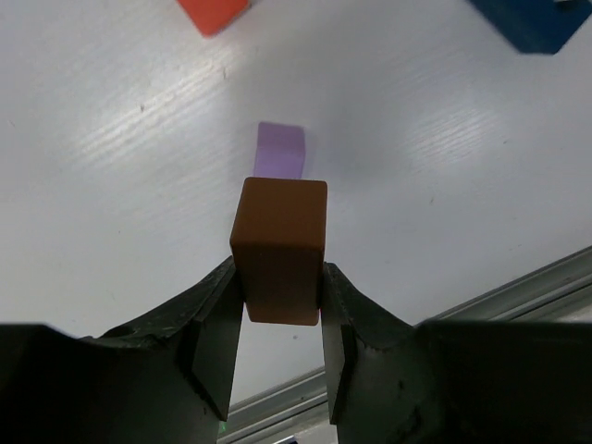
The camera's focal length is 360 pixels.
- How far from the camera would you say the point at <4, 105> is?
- Close to 8.4 in.
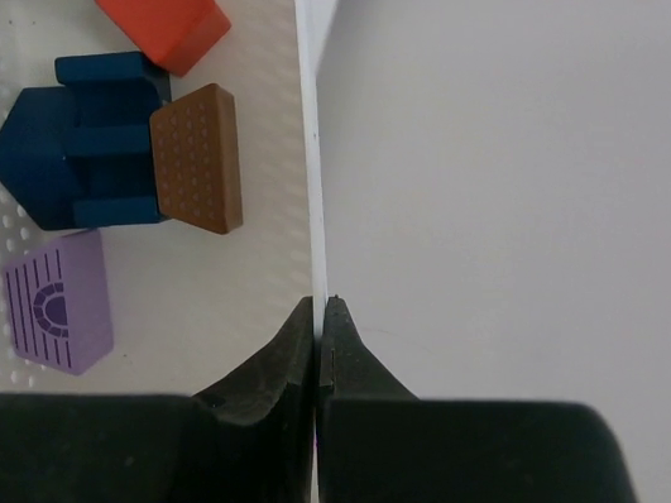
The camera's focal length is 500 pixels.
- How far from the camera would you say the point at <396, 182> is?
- Close to 18.3 in.
